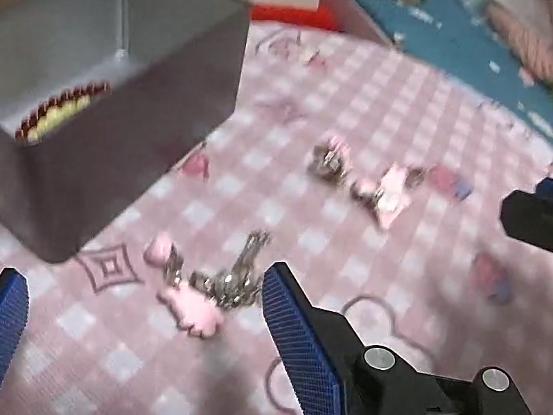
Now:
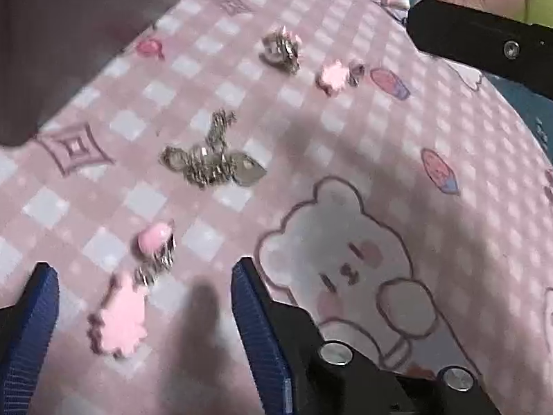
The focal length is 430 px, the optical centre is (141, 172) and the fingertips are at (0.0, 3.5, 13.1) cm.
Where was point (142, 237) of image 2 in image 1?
[158, 353]
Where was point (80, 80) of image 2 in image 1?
[125, 201]
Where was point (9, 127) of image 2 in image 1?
[50, 247]
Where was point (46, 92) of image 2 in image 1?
[85, 218]
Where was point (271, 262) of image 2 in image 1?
[282, 385]
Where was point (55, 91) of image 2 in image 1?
[97, 213]
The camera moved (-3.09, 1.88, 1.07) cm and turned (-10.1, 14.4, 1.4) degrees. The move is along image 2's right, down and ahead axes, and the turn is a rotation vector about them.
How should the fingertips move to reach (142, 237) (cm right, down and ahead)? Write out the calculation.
Match in image 1: (158, 353)
Lens distortion: noticeable, but triangulation still works here
With the camera's turn undone = (158, 353) rotated by (10.1, -14.4, -1.4) degrees = (54, 272)
Disparity in x = 54 - 142 = -88 px
Pixels from centre = 54 - 141 = -87 px
Depth = (focal length · move right - pixels from centre · move ahead) / disparity = (430 · (-3.09) - (-87) · 1.07) / (-88) = (-1328.7 - (-93.09)) / (-88) = -1235.61 / (-88) = 14.0 cm
Right of the camera = (x - centre x) · depth / focal length = (142 - 141) · 14.0 / 430 = 0.0 cm
Down from the camera = (y - centre y) · depth / focal length = (237 - 172) · 14.0 / 430 = 2.1 cm
From the fingertips = (right, down, depth) - fingertips = (0.0, 2.1, 14.0) - (0.0, 3.5, 13.1) = (0.0, -1.4, 0.9) cm
If I closed now, would that point be between the fingertips? maybe
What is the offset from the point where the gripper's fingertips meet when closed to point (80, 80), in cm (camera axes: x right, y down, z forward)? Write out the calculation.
Match in image 1: (125, 201)
Lens distortion: small
With the camera's turn undone = (125, 201) rotated by (10.1, -14.4, -1.4) degrees = (13, 126)
Disparity in x = 13 - 80 = -67 px
Pixels from centre = 13 - 141 = -128 px
Depth = (focal length · move right - pixels from centre · move ahead) / disparity = (430 · (-3.09) - (-128) · 1.07) / (-67) = (-1328.7 - (-136.96)) / (-67) = -1191.74 / (-67) = 17.8 cm
Right of the camera = (x - centre x) · depth / focal length = (80 - 141) · 17.8 / 430 = -2.5 cm
Down from the camera = (y - centre y) · depth / focal length = (80 - 172) · 17.8 / 430 = -3.8 cm
From the fingertips = (right, down, depth) - fingertips = (-2.5, -3.8, 17.8) - (0.0, 3.5, 13.1) = (-2.5, -7.3, 4.7) cm
If I closed now, would that point be between the fingertips? no
